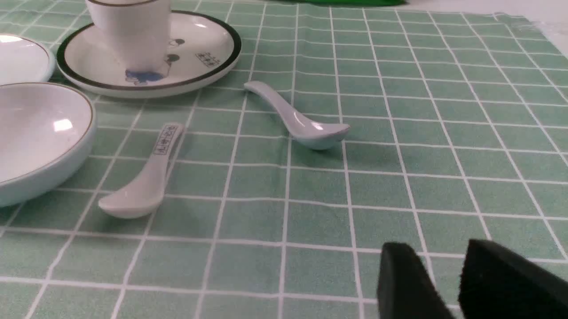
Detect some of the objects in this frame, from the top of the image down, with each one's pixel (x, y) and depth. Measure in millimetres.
white ceramic cup: [137, 32], 385 mm
white plate with black rim: [203, 49], 473 mm
white bowl: [47, 130], 341 mm
white ceramic spoon: [313, 134], 343 mm
white ceramic spoon: [141, 197], 284 mm

